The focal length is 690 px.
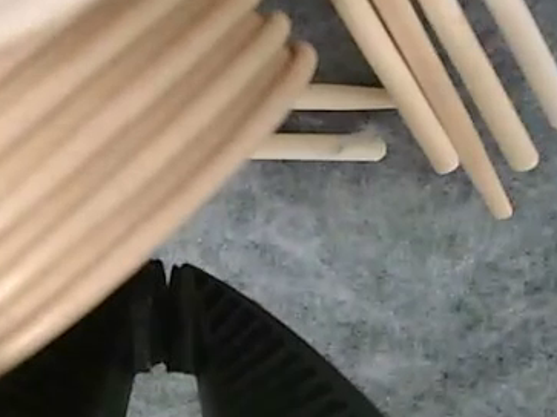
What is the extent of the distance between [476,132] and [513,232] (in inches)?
1.11

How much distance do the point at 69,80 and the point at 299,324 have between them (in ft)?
0.363

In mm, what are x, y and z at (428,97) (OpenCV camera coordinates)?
(32, -24, 152)

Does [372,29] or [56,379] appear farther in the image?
[372,29]

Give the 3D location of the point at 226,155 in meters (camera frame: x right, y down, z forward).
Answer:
(-0.007, -0.007, 0.091)

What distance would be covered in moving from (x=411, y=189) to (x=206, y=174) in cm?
8.4

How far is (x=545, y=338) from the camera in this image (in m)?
0.186

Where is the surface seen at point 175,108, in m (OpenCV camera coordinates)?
(-0.013, -0.013, 0.088)

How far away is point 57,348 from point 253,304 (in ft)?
0.112

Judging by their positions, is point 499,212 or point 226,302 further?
point 499,212

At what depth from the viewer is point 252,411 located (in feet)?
0.316

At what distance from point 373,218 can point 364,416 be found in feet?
0.250

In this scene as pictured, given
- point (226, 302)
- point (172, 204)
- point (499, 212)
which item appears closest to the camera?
point (172, 204)

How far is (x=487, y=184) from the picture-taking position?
16.3 cm

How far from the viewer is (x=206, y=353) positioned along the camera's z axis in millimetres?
109

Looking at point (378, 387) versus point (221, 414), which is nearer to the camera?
point (221, 414)

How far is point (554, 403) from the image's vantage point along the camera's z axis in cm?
19.5

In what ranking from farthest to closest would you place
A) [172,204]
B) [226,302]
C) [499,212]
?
1. [499,212]
2. [226,302]
3. [172,204]

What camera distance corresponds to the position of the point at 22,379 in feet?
0.309

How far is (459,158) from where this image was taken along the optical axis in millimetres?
160

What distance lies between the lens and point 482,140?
0.162 metres

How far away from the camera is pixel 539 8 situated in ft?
0.498
